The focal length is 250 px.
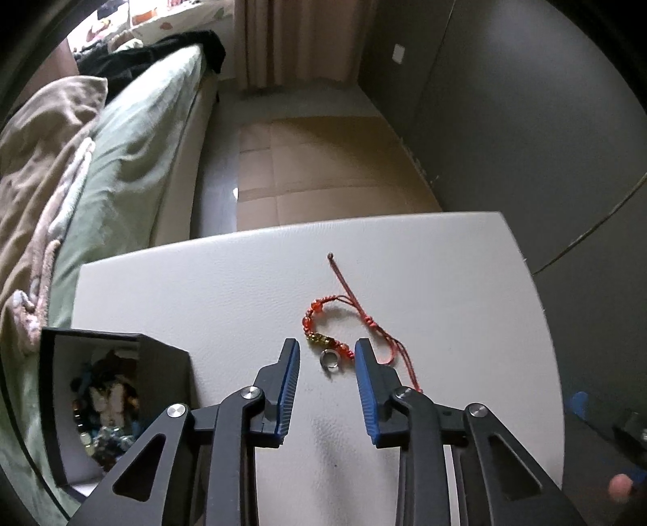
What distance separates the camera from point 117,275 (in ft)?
0.51

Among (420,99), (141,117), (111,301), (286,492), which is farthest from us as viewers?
(420,99)

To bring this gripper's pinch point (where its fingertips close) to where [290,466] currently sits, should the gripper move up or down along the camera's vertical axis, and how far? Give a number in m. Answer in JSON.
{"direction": "down", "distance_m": 0.078}

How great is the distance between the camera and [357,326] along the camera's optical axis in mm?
160

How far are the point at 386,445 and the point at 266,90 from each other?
1.52m

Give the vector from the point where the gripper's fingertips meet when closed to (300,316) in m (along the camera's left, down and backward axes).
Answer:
(0.016, -0.012, -0.029)

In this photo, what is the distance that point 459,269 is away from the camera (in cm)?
18.2

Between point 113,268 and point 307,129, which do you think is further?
point 307,129

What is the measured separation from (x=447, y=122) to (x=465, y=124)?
3.67 inches

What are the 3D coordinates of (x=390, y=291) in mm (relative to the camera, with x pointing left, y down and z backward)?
(-46, 7, -171)

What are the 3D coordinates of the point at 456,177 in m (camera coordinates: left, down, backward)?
(-0.420, -0.332, -0.669)

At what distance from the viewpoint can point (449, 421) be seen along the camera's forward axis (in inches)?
2.56

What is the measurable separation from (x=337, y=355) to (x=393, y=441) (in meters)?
0.09

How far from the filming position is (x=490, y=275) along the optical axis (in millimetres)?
182

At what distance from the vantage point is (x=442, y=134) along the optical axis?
0.67 meters

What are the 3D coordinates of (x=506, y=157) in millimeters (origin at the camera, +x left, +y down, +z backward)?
(-461, -316, -453)

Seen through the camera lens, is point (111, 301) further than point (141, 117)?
No

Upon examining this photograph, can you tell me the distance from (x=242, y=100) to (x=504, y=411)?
147.9 centimetres

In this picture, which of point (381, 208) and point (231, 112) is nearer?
point (381, 208)

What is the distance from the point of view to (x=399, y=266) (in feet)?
0.59

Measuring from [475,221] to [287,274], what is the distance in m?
0.18

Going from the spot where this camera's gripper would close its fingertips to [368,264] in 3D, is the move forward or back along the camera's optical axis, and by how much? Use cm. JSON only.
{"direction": "forward", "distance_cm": 4.7}

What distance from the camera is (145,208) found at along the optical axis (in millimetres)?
324

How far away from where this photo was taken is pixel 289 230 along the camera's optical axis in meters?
0.18

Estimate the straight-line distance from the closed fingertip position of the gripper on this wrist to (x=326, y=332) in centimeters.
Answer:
2.6

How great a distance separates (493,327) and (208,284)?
0.721 ft

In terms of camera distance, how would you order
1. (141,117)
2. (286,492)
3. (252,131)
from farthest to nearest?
1. (252,131)
2. (141,117)
3. (286,492)
